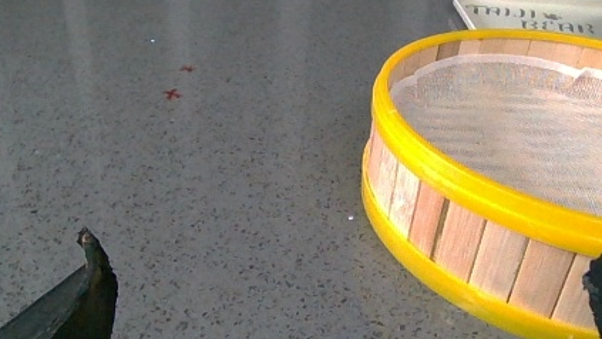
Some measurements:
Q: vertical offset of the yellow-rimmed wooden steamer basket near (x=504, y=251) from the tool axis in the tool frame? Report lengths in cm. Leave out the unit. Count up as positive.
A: -8.2
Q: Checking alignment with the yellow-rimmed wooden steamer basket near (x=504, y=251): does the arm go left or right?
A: right
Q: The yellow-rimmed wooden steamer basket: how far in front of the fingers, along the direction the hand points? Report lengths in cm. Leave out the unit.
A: 10.6
